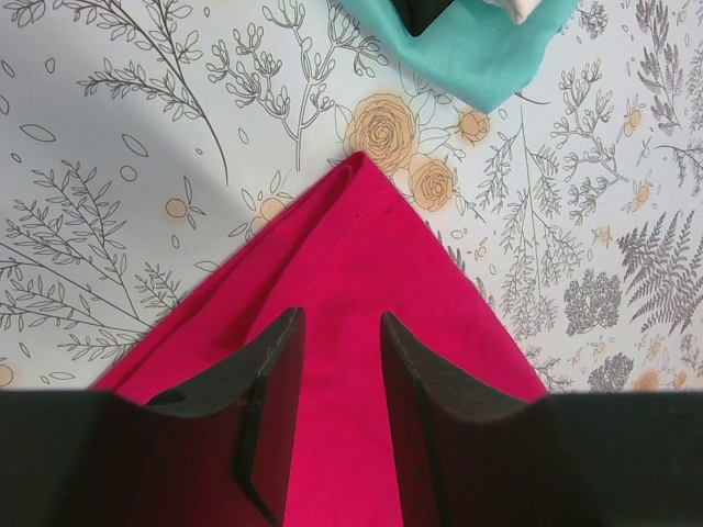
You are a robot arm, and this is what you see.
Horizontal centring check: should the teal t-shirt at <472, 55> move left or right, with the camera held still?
left
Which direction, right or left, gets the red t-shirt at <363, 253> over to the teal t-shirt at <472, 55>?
right
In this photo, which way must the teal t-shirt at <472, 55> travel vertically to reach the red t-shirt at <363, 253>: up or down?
down
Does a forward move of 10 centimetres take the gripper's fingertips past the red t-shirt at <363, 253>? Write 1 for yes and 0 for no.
1
